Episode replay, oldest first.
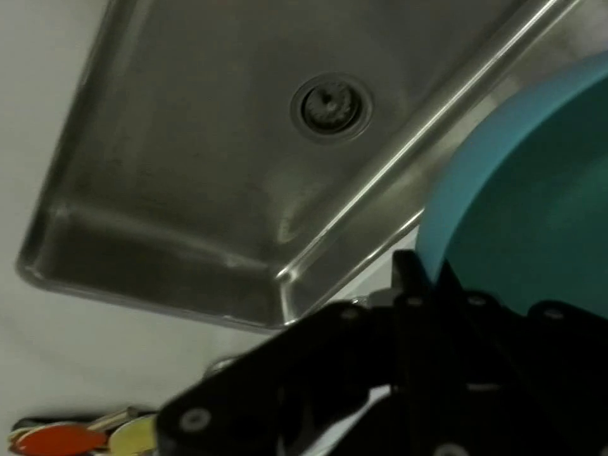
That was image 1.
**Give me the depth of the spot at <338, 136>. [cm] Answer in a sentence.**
In camera coordinates, the spot at <338, 136> has a depth of 64.6 cm.

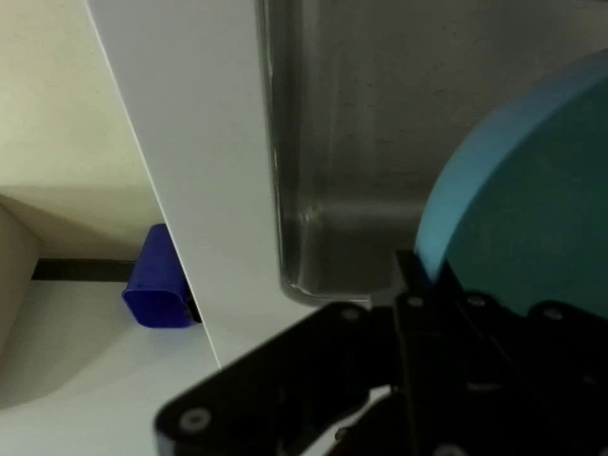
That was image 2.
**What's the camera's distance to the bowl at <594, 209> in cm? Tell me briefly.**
The bowl at <594, 209> sits 18.7 cm from the camera.

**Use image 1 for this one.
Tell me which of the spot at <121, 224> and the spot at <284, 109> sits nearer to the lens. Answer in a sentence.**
Between the spot at <121, 224> and the spot at <284, 109>, the lens is nearest to the spot at <284, 109>.

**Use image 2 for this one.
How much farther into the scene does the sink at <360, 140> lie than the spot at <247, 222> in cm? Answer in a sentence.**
The sink at <360, 140> sits deeper in the scene than the spot at <247, 222>, by 7.9 cm.

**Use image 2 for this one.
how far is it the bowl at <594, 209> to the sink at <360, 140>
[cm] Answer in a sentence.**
The sink at <360, 140> lies at a distance from the bowl at <594, 209> of about 34.0 cm.

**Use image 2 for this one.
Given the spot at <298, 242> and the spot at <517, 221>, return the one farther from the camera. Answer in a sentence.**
Of the two, the spot at <298, 242> and the spot at <517, 221>, the farther is the spot at <298, 242>.

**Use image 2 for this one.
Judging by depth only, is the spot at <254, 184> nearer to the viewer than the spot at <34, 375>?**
yes

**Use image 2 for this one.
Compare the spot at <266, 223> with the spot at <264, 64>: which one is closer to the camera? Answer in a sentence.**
Out of the spot at <266, 223> and the spot at <264, 64>, closest to the camera is the spot at <264, 64>.

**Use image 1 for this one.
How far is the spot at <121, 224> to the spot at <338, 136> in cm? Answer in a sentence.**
The real-world distance between the spot at <121, 224> and the spot at <338, 136> is approximately 35.3 cm.

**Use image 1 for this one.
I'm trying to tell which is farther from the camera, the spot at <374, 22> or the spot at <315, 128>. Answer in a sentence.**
Comparing the spot at <374, 22> with the spot at <315, 128>, the object at greater depth is the spot at <315, 128>.

